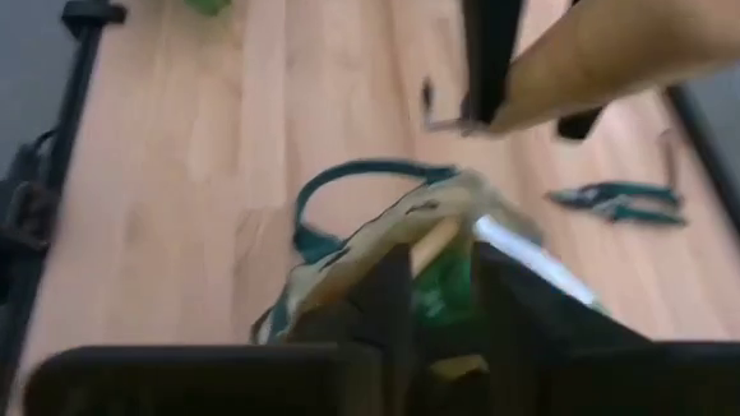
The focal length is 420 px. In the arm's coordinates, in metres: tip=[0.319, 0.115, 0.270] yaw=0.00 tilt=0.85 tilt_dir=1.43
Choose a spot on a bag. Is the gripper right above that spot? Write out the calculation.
Bag: at (454, 194)
Going straight down, the gripper lands at: (364, 360)
Offset right in the image ≈ 0.052 m
Offset up in the image ≈ 0.105 m
Image right, in the arm's axes = (cos(yaw), sin(yaw)) = (cos(0.00), sin(0.00)) = (1.000, 0.000)
Image up, in the arm's axes = (-sin(yaw), cos(yaw)) = (0.000, 1.000)
Move = offset right × image right + offset up × image up = 0.052 × (1.000, 0.000) + 0.105 × (0.000, 1.000) = (0.052, 0.105) m
Goal = tip + move = (0.319, 0.115) + (0.052, 0.105) = (0.371, 0.220) m
Distance to move = √(0.052² + 0.105²) = 0.117 m
Lined up (within 0.02 m)? 0.117 ≥ 0.02, so no
